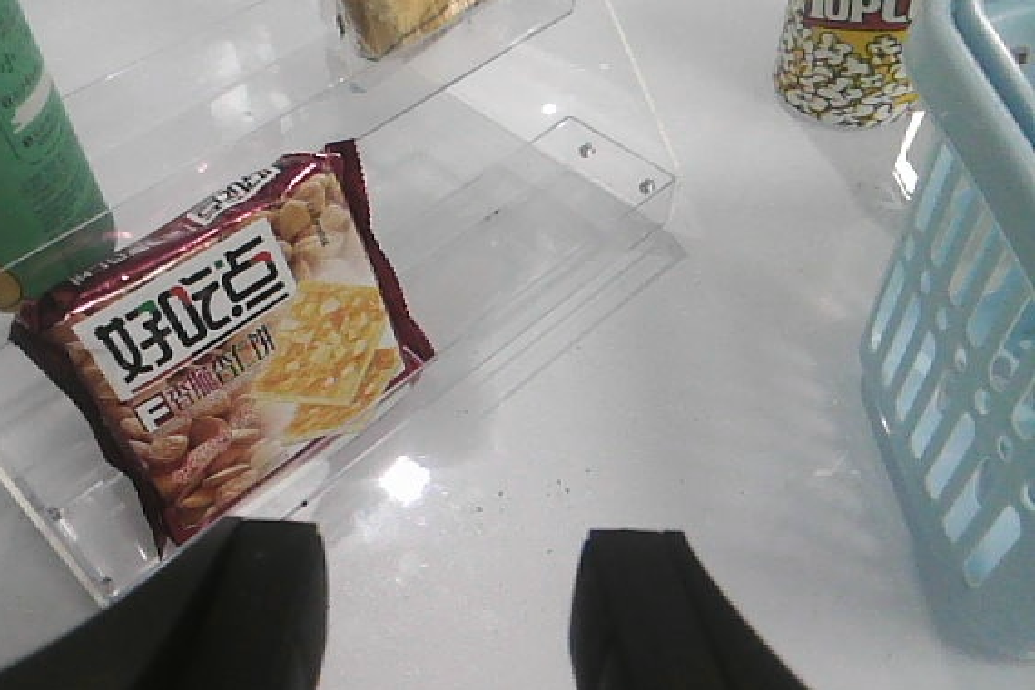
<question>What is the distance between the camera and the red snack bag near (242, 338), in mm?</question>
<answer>Estimated at 346 millimeters.</answer>
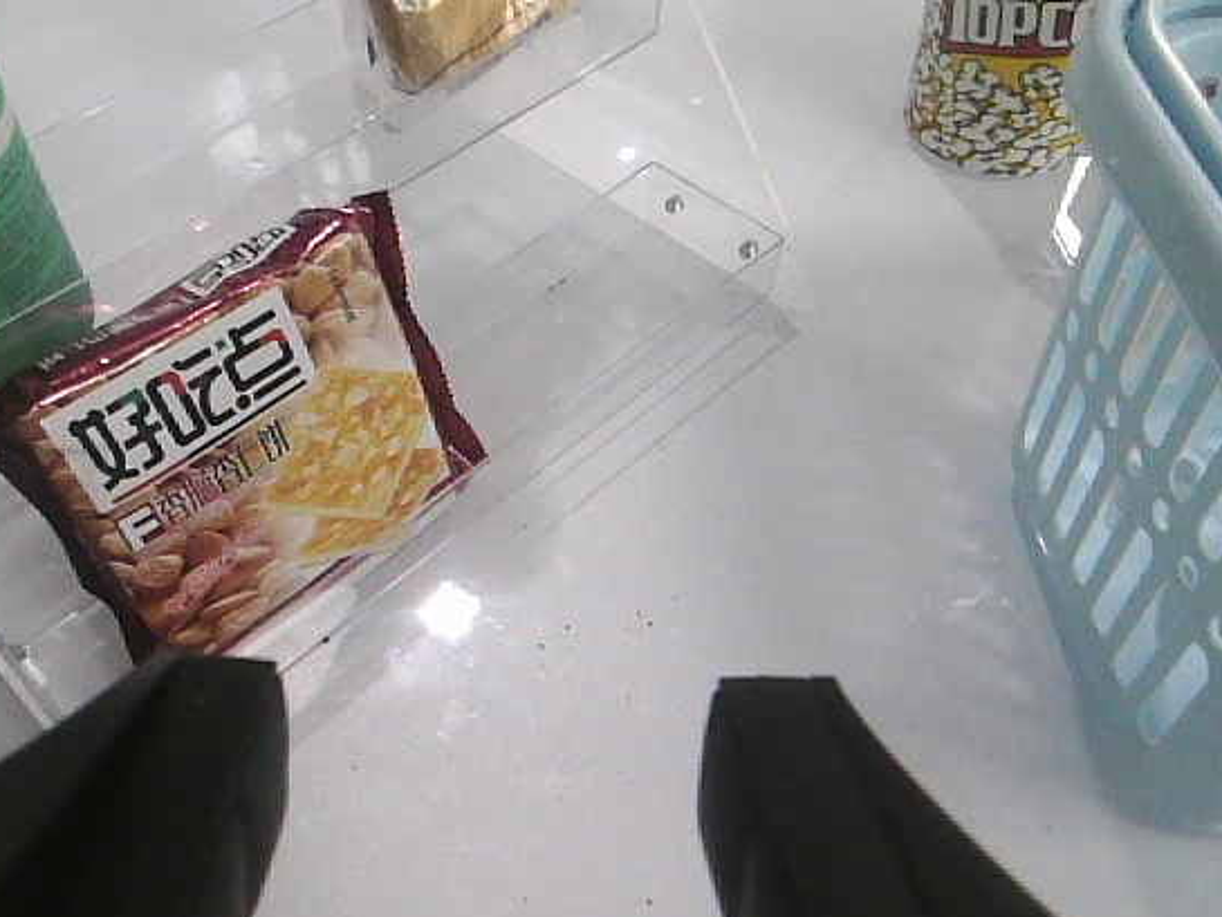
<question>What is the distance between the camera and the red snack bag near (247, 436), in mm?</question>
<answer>Estimated at 347 millimeters.</answer>
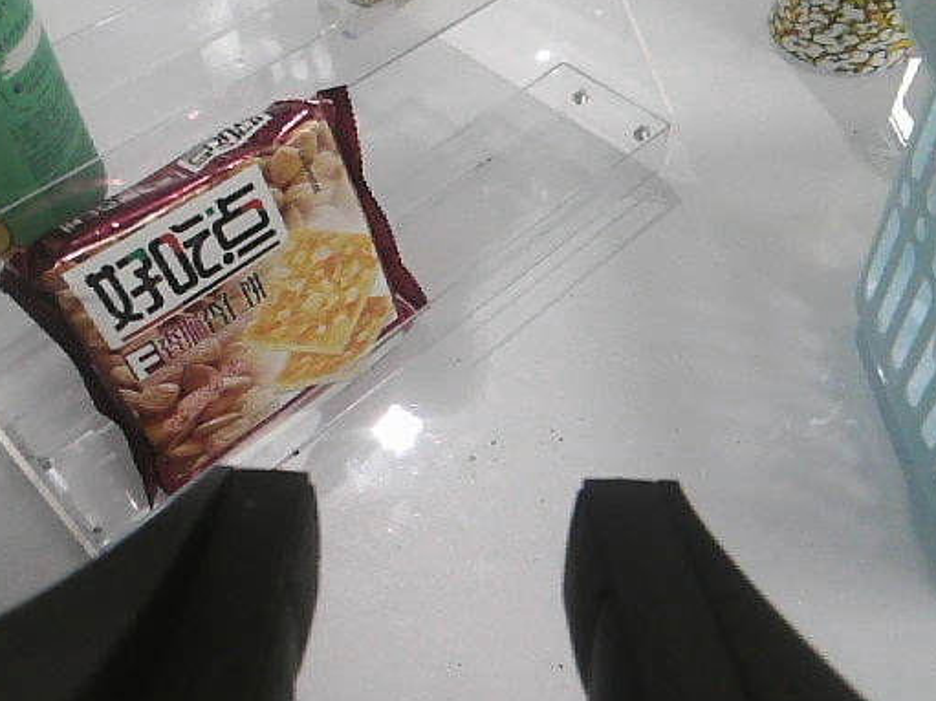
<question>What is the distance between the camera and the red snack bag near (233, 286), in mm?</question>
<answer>Estimated at 347 millimeters.</answer>
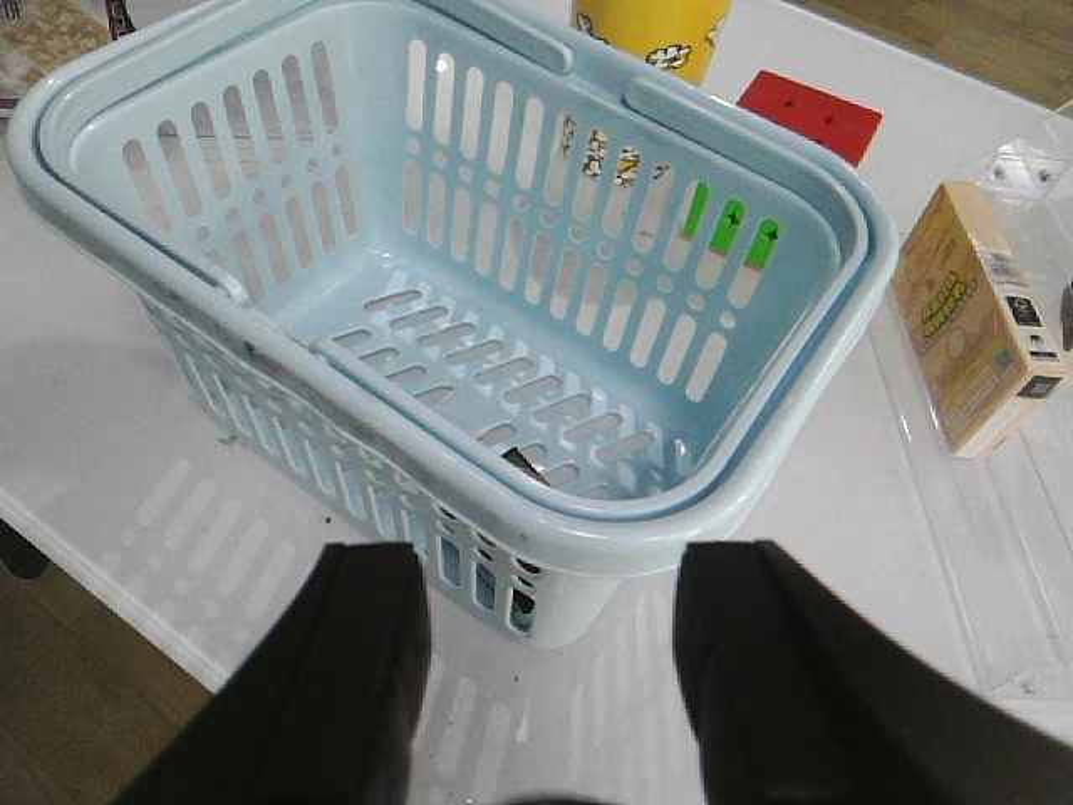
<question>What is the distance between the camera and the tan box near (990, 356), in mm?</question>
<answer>Estimated at 462 millimeters.</answer>
